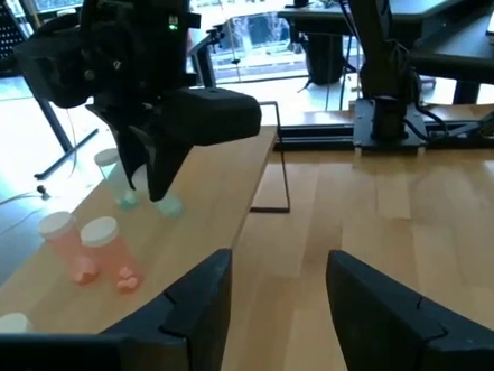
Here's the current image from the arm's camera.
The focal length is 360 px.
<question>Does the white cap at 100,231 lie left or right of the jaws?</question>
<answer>Left.</answer>
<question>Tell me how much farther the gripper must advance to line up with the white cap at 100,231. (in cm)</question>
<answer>15.1 cm.</answer>
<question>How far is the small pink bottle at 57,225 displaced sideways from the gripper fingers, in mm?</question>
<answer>163 mm to the left.</answer>
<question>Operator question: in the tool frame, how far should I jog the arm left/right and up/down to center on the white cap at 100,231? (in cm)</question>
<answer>12.2 cm to the left; 5.6 cm down.</answer>
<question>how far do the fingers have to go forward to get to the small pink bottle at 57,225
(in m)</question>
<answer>0.168 m.</answer>
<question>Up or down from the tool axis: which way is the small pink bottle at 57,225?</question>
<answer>Down.</answer>
